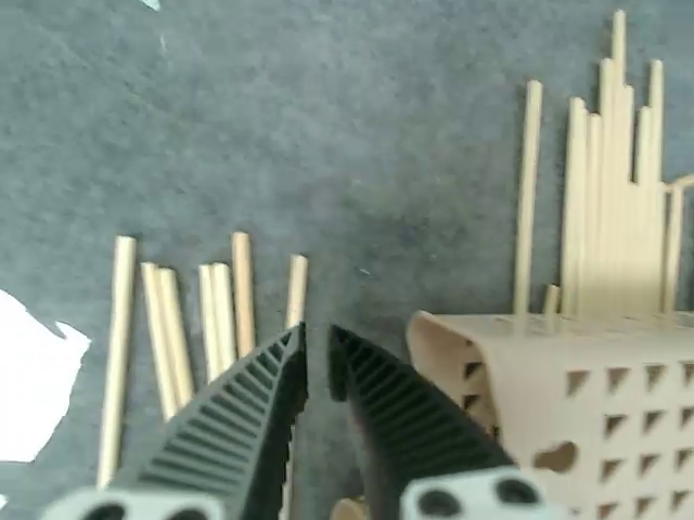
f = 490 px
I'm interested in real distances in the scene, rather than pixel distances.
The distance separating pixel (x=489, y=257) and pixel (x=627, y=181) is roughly 8 centimeters.
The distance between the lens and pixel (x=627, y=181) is 24 centimeters.
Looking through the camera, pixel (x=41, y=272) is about 19 centimeters away.
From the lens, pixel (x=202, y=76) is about 20 centimeters away.
